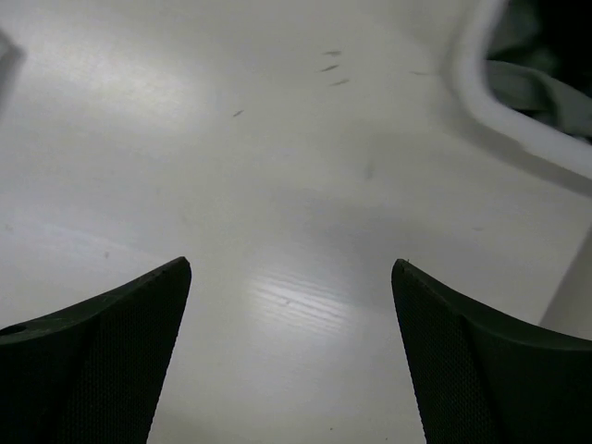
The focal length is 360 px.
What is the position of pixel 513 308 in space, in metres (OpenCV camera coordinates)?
(0.210, 0.089, 0.361)

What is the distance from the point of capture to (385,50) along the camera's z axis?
283 mm

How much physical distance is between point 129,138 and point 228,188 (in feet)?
0.27

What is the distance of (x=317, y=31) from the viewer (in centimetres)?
27.4

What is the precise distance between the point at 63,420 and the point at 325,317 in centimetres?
27.8

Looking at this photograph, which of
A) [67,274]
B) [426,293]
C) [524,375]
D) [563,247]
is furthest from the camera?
[563,247]

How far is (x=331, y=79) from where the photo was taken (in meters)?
0.28

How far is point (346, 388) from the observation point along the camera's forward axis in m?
0.36

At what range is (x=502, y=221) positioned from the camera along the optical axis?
334mm

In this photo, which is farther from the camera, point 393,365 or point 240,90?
point 393,365

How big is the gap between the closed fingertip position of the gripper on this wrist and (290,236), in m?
0.17

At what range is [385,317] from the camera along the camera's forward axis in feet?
1.14

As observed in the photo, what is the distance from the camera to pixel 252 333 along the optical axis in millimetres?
334

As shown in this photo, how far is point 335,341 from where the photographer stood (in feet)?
1.14

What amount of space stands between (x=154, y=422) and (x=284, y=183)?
10.39 inches

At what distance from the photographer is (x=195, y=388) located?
34.3 cm

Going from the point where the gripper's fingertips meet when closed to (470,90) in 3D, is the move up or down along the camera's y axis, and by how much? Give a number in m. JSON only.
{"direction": "up", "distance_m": 0.091}

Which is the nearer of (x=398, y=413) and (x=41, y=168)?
(x=41, y=168)

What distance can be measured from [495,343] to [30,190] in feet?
1.08

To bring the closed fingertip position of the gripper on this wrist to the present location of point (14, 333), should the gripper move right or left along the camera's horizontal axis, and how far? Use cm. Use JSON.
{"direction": "left", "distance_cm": 5.4}

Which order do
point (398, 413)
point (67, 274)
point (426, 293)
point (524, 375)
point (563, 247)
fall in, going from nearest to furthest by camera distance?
point (524, 375) < point (426, 293) < point (67, 274) < point (563, 247) < point (398, 413)

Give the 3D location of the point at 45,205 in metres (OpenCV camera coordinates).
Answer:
(-0.204, -0.011, 0.283)

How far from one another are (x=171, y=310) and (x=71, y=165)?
21.1 cm

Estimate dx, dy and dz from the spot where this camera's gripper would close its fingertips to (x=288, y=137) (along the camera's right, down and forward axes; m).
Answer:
(-0.007, -0.085, 0.143)

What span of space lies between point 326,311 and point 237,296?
3.29 inches

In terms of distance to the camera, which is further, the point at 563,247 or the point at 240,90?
the point at 563,247

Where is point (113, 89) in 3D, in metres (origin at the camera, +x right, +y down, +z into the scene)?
(-0.142, -0.097, 0.267)
